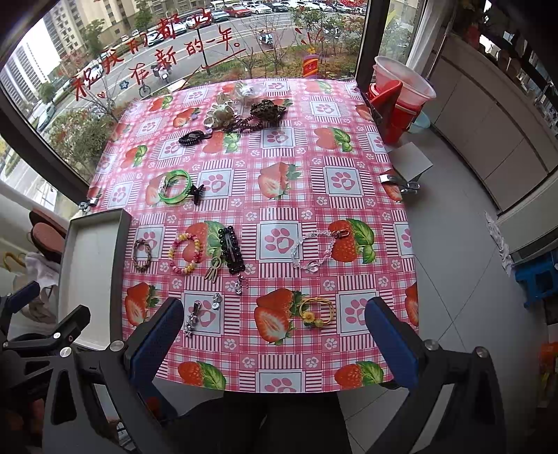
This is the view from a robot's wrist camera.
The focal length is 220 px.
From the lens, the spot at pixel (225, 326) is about 318 mm away.
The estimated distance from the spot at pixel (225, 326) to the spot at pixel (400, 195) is 419 mm.
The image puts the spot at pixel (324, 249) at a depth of 352 mm.
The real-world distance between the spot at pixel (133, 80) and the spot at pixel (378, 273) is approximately 970 mm.
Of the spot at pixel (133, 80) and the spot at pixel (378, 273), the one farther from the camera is the spot at pixel (133, 80).
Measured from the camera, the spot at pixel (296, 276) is 340 mm away.
